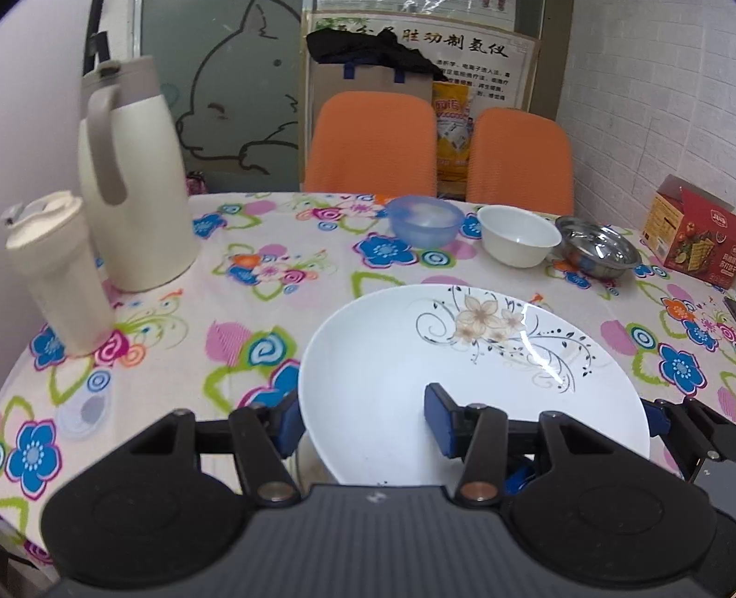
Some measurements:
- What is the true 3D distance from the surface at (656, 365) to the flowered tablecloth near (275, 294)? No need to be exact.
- ~43 cm.
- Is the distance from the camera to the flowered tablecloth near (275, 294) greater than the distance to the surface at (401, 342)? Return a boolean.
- True
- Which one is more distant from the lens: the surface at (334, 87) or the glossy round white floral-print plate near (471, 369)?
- The surface at (334, 87).
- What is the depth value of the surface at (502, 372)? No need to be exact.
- ~19 cm.
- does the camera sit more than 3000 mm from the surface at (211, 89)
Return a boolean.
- False
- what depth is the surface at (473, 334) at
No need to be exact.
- ~20 cm.
